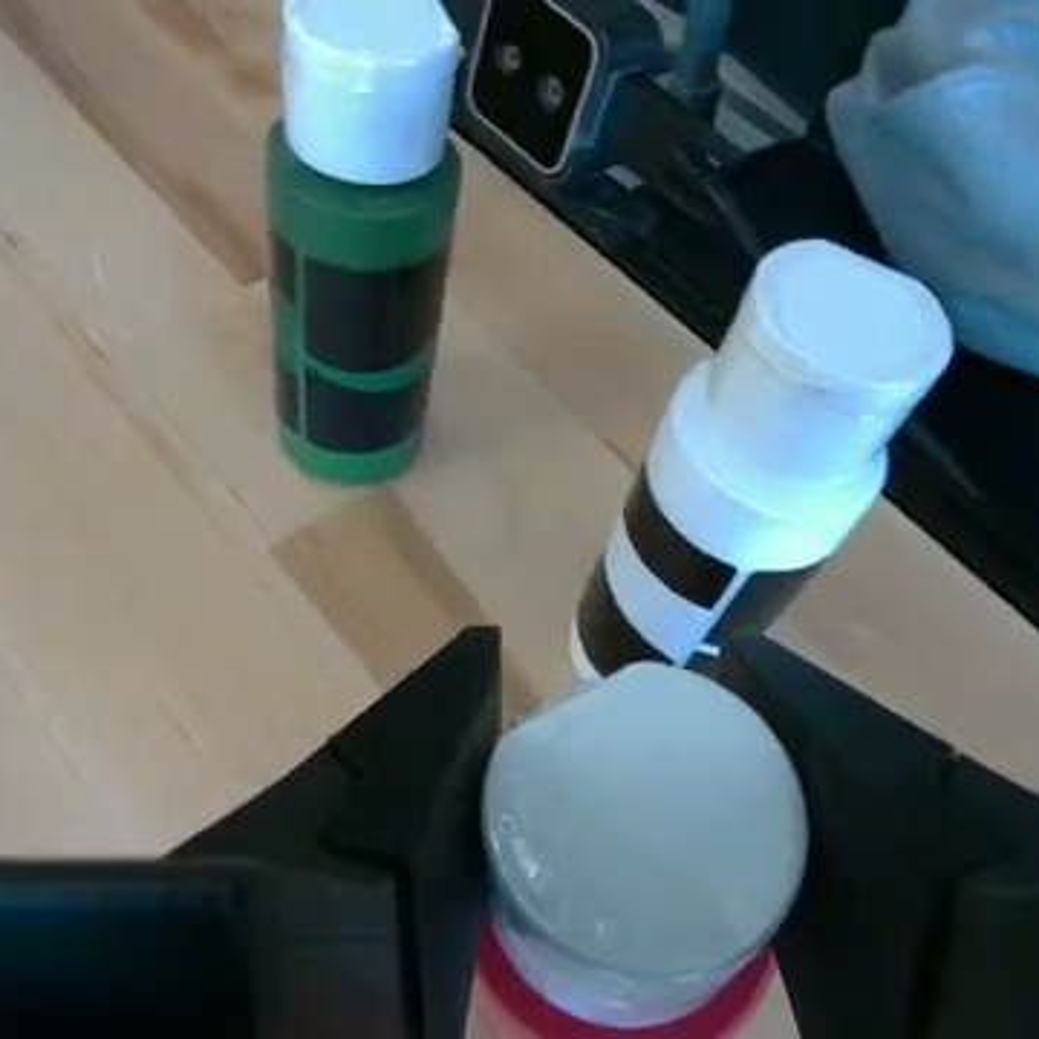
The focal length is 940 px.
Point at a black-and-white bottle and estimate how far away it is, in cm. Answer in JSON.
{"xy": [760, 486], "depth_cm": 13.0}
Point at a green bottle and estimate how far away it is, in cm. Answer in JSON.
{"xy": [362, 154], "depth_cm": 14.5}
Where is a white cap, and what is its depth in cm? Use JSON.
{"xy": [367, 47], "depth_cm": 13.4}
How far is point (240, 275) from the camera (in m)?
0.241
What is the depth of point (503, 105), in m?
0.271
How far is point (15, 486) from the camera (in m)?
0.195
